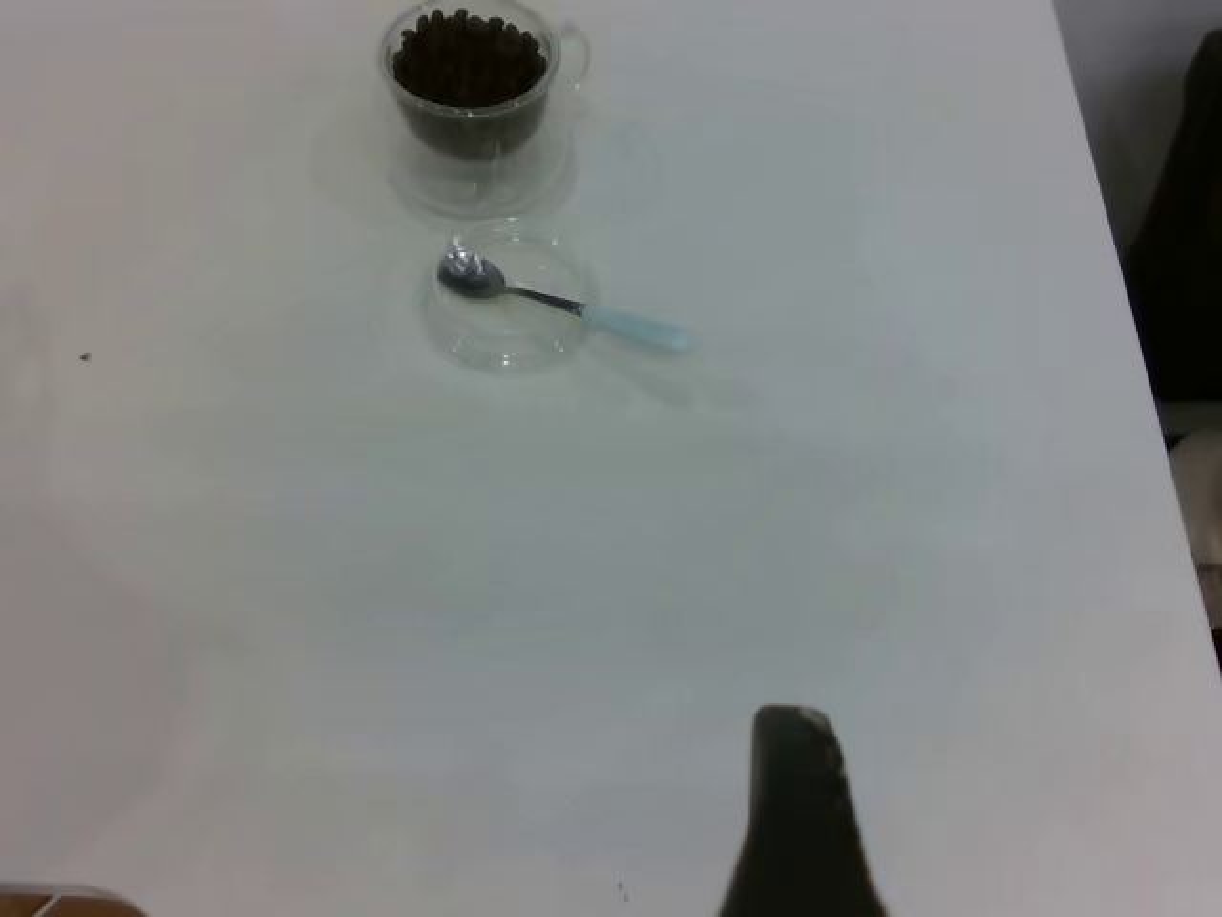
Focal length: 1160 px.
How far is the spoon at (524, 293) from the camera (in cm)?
58.5
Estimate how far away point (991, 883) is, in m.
0.44
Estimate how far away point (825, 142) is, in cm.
63.9
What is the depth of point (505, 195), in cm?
61.2
